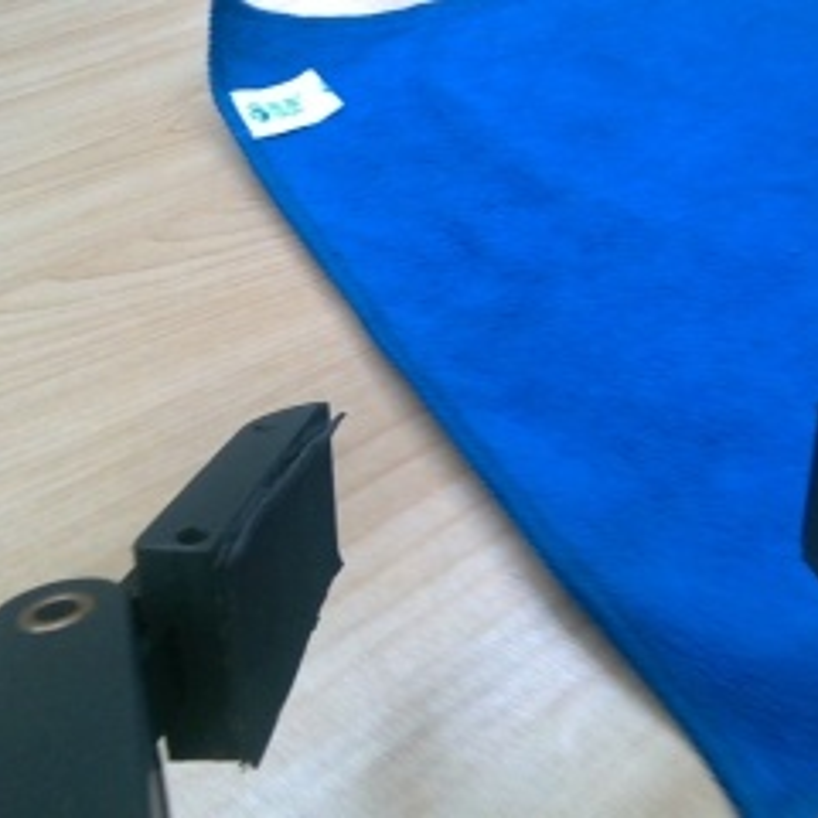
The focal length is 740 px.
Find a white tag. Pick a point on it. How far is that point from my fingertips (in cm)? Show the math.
Where the fingertips would meet: pixel (558, 458), depth ≈ 11.4 cm
White tag: pixel (284, 107), depth ≈ 25.7 cm
Ahead = object depth - fingertip depth = 25.7 - 11.4 = 14.3 cm
Right of the fingertips ≈ -8.3 cm
Down from the fingertips ≈ -11.3 cm
Distance = √(ahead² + right² + down²) = √(14.3² + (-8.3)² + (-11.3)²) = 20.0 cm
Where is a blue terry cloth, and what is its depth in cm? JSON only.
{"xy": [673, 216], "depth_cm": 22.7}
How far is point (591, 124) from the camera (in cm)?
25.5
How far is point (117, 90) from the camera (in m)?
0.268
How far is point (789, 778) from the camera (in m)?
0.135
